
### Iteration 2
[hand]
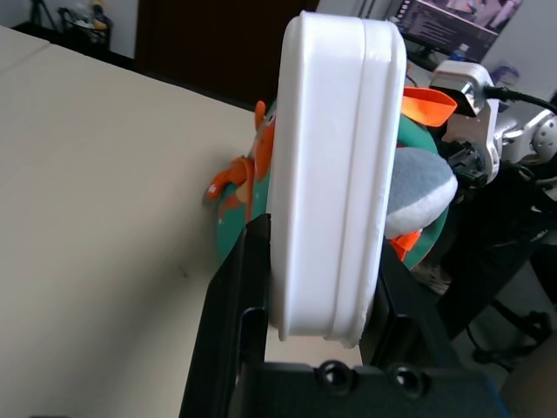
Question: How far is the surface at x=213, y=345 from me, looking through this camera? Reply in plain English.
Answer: Estimated at 7.1 cm.


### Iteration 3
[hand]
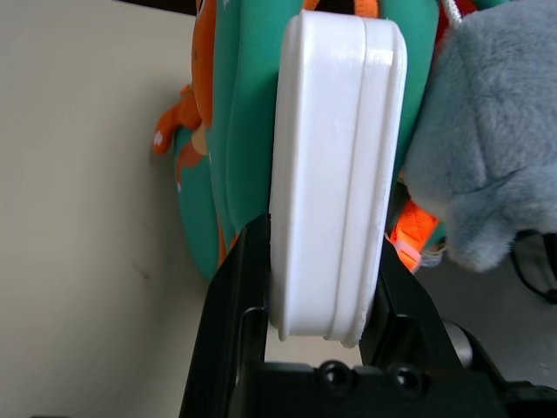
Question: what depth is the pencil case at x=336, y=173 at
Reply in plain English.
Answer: About 8.3 cm from the camera.

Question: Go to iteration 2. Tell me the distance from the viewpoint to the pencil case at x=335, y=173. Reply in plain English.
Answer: Around 8.2 cm.


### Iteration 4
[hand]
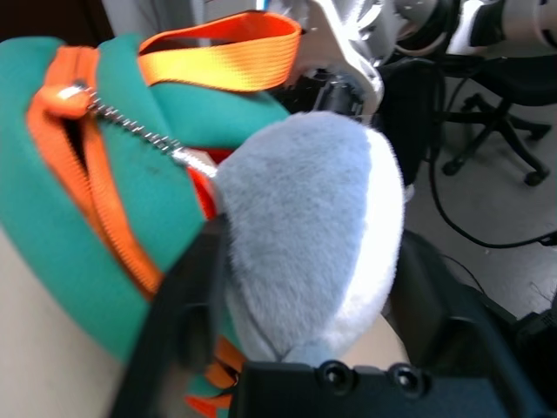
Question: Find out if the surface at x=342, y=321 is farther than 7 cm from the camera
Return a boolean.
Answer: true

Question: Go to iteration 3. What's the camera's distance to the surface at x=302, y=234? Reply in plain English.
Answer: 8.5 cm from the camera.

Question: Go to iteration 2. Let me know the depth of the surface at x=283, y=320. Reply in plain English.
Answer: The depth is 9.0 cm.

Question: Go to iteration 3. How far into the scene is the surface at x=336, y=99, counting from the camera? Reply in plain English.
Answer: It's roughly 7.9 cm from the lens.

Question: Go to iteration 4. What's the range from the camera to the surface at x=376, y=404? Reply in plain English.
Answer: Roughly 5.5 cm from the viewpoint.

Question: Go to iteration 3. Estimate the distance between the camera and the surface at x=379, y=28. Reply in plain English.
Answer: I'd estimate 7.8 cm.

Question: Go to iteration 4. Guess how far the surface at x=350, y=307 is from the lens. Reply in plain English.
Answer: It's roughly 8.8 cm from the lens.

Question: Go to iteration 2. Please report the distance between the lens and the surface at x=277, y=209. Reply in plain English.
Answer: I'd say 9.0 cm.

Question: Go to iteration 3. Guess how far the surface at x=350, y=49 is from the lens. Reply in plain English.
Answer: Maybe 7.7 cm.

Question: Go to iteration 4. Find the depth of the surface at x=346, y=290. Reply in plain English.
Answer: The camera is 8.8 cm from the surface at x=346, y=290.

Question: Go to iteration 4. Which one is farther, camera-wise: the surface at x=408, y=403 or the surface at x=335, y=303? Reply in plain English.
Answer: The surface at x=335, y=303, I'd say.

